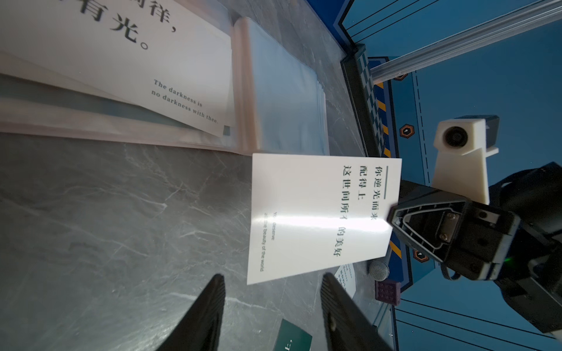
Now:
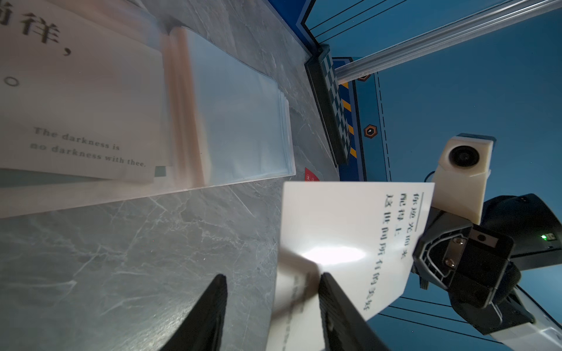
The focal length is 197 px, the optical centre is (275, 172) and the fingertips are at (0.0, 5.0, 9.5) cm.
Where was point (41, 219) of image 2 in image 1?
[148, 152]
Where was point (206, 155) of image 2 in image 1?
[259, 125]
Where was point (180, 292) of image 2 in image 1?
[233, 239]
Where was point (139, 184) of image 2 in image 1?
[212, 137]
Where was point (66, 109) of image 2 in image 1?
[171, 70]
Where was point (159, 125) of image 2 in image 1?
[227, 93]
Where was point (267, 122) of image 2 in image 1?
[307, 107]
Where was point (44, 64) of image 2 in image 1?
[161, 36]
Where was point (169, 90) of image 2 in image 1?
[234, 67]
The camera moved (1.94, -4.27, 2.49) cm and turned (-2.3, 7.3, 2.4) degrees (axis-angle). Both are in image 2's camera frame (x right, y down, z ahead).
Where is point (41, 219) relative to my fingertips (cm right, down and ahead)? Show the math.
In image 1: (148, 152)
Lens distortion: small
With the camera's turn undone = (148, 152) rotated by (2.3, -7.3, -2.4) degrees = (107, 148)
Disparity in y = 148 - 219 = -71 px
Pixels from centre = 148 - 172 = -24 px
Depth = (focal length * move down - pixels from centre * move ahead) / disparity = (197 * (-4.27) - (-24) * 2.49) / (-71) = (-841.19 - (-59.76)) / (-71) = -781.43 / (-71) = 11.0 cm
Right of the camera = (x - centre x) * depth / focal length = (41 - 275) * 11.0 / 197 = -13.1 cm
Down from the camera = (y - centre y) * depth / focal length = (219 - 172) * 11.0 / 197 = 2.6 cm
From the fingertips = (right, down, depth) - fingertips = (-13.1, 2.6, 11.0) - (0.0, 5.0, 9.5) = (-13.1, -2.4, 1.5) cm
Would the fingertips close on that exact spot? no
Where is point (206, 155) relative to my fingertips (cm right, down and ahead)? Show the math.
In image 1: (259, 125)
Lens distortion: small
With the camera's turn undone = (259, 125) rotated by (2.3, -7.3, -2.4) degrees = (231, 117)
Disparity in y = 117 - 155 = -38 px
Pixels from centre = 117 - 172 = -55 px
Depth = (focal length * move down - pixels from centre * move ahead) / disparity = (197 * (-4.27) - (-55) * 2.49) / (-38) = (-841.19 - (-136.95)) / (-38) = -704.24 / (-38) = 18.5 cm
Right of the camera = (x - centre x) * depth / focal length = (206 - 275) * 18.5 / 197 = -6.5 cm
Down from the camera = (y - centre y) * depth / focal length = (155 - 172) * 18.5 / 197 = -1.6 cm
From the fingertips = (right, down, depth) - fingertips = (-6.5, -1.6, 18.5) - (0.0, 5.0, 9.5) = (-6.5, -6.6, 9.0) cm
Would the fingertips close on that exact spot? no
